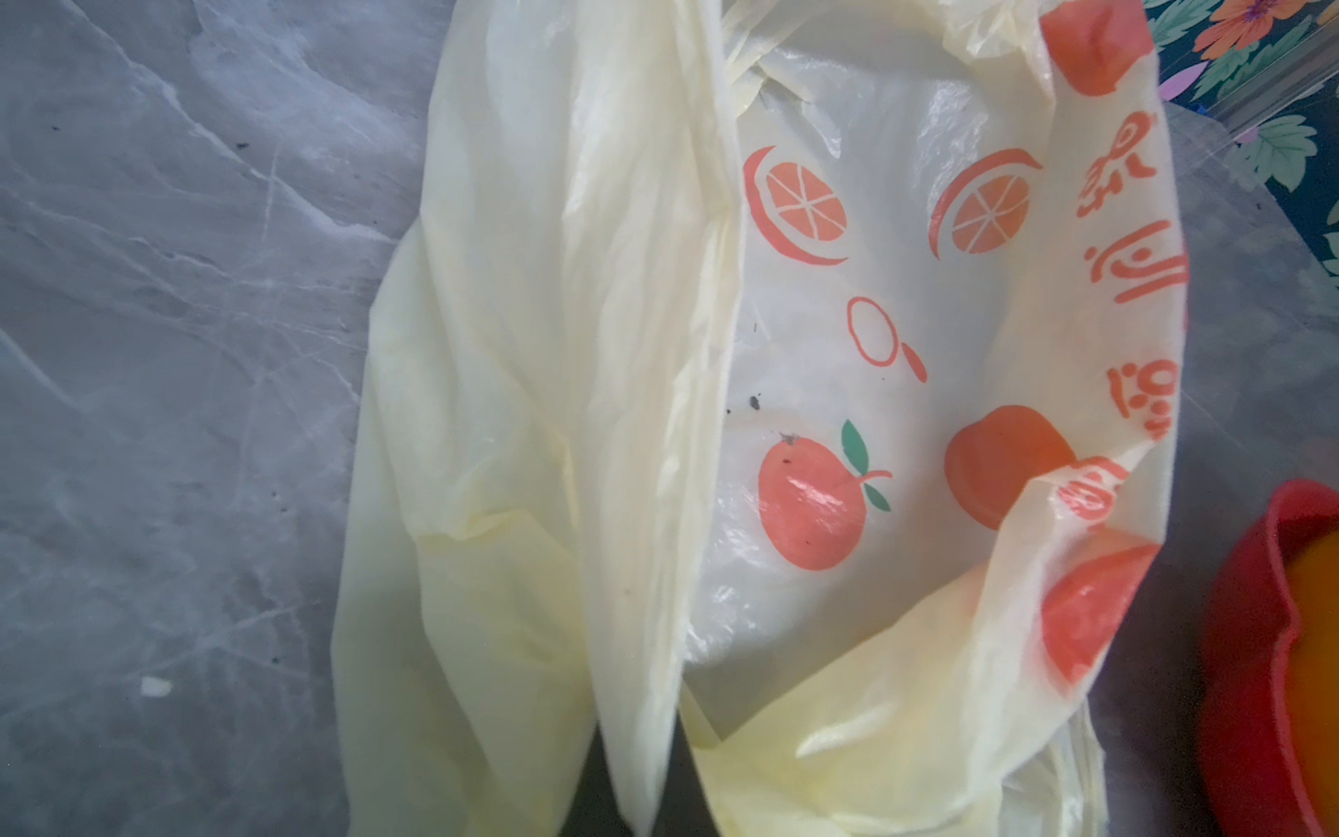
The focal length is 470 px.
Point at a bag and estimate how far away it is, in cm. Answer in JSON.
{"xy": [764, 423], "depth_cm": 17.1}
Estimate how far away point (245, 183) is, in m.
0.147
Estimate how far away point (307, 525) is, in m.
0.121
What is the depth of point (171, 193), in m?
0.140
